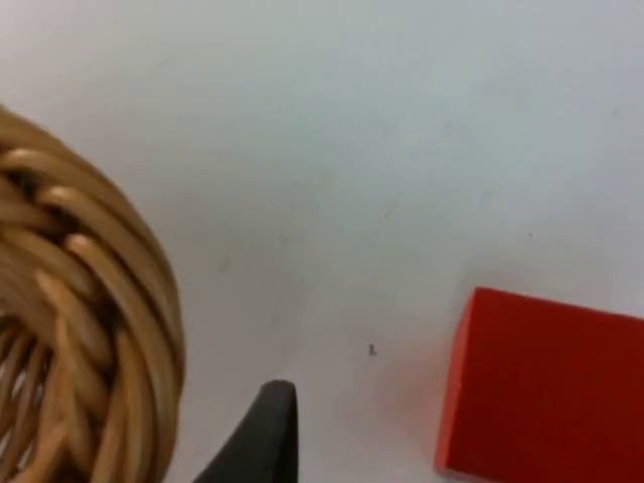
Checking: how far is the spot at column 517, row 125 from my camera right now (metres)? 0.236 meters.
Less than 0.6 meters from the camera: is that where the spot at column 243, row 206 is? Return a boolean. True
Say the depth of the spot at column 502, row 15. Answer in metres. 0.256 meters.
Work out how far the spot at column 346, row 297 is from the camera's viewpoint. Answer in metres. 0.216 meters.
